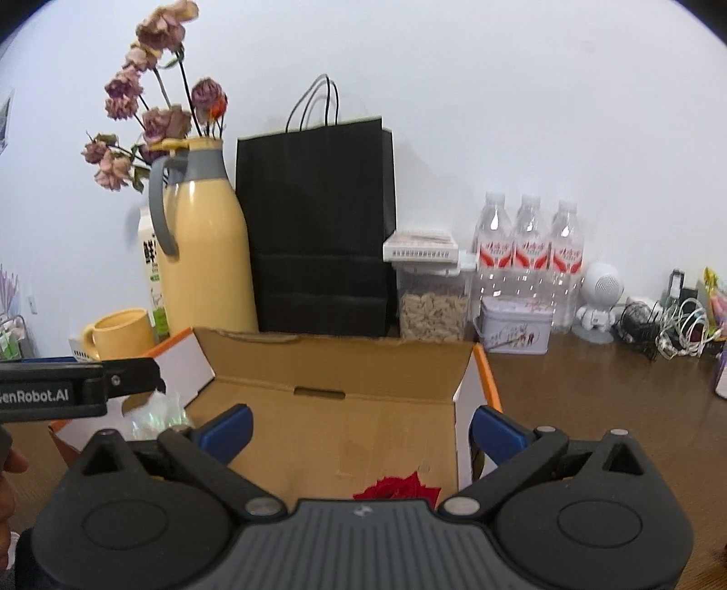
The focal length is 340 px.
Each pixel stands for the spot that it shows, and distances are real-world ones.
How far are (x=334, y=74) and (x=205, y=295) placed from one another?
448 millimetres

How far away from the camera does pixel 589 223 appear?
1.565ft

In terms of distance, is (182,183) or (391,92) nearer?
(182,183)

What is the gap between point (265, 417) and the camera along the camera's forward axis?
326 mm

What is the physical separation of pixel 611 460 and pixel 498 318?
15.53 inches

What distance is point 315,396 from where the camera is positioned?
1.184ft

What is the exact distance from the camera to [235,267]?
42.7cm

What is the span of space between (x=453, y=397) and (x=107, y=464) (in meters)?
0.32

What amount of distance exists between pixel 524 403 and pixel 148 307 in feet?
2.85

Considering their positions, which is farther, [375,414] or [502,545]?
[375,414]

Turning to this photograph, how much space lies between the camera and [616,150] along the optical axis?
1.352ft

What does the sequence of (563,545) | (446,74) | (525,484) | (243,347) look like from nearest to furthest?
(563,545)
(525,484)
(243,347)
(446,74)

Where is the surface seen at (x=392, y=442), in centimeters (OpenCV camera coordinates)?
(2.5, 10.3, 29.1)

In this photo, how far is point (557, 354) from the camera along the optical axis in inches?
17.44

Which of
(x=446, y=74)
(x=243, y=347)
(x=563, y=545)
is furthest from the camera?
(x=446, y=74)

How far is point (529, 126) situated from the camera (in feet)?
1.46

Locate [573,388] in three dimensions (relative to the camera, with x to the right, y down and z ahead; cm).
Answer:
(25.7, 7.4, 35.4)

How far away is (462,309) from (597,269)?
25.9 centimetres

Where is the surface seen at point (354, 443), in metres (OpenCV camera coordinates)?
(-0.009, 0.104, 0.291)

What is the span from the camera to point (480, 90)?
44.0cm

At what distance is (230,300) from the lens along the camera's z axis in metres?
0.43

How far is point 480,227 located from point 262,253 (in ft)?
1.17

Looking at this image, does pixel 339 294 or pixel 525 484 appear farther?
pixel 339 294
